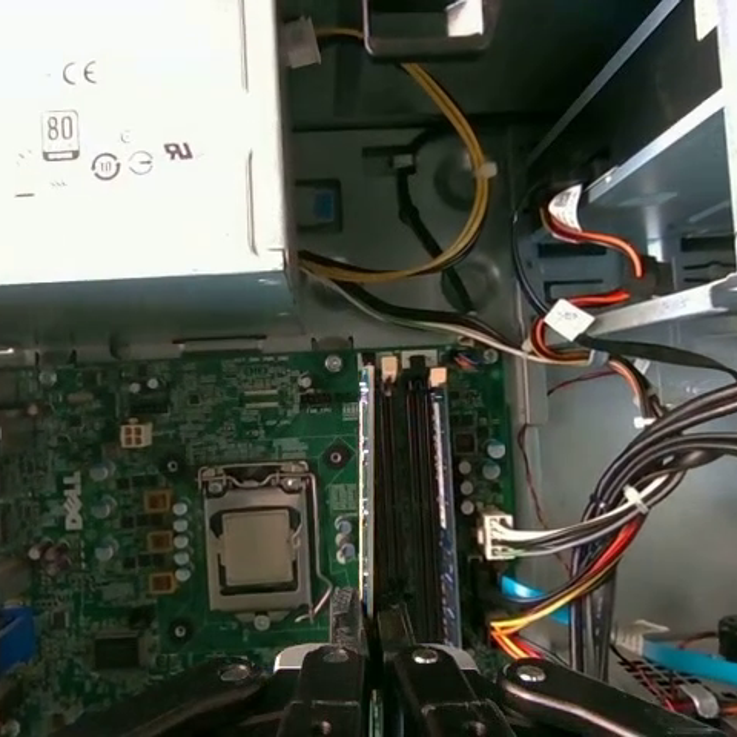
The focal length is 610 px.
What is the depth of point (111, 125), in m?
0.14
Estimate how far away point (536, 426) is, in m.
0.30
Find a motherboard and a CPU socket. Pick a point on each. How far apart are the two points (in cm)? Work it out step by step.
Motherboard: at (177, 502), depth ≈ 27.9 cm
CPU socket: at (257, 502), depth ≈ 27.7 cm
Gap across the image ≈ 3.7 cm
Depth gap = 27.9 − 27.7 = 0.2 cm
Straight-line distance = √(gap across the image² + depth gap²) = √(3.7² + 0.2²) = 3.7 cm
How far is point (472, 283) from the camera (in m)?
0.30
